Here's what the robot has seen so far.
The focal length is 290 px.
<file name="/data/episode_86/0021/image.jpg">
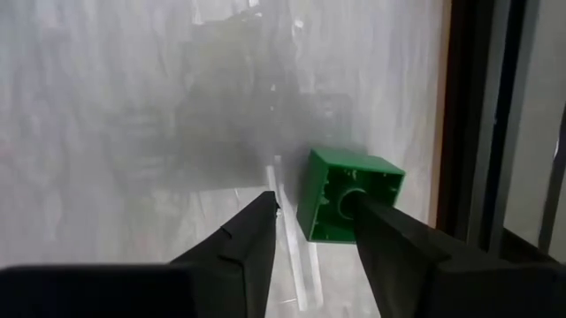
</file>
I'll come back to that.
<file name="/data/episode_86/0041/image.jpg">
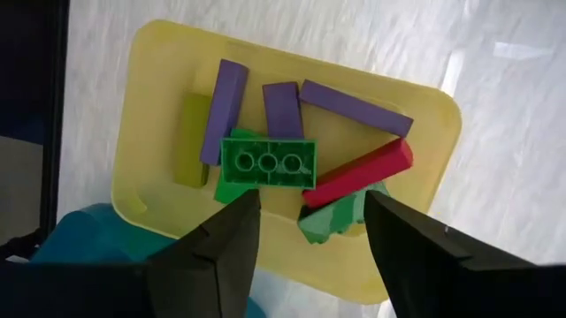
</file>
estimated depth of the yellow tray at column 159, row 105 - 21.7cm
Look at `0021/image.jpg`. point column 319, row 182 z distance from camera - 10.9cm
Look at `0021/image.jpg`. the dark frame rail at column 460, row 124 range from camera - 12.9cm
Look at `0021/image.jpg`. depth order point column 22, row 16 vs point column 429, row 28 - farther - point column 429, row 28
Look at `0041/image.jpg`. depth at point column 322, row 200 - 20.5cm
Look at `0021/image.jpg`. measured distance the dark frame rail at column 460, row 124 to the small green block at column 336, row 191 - 6.8cm
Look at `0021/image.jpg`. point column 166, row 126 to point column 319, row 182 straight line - 6.3cm
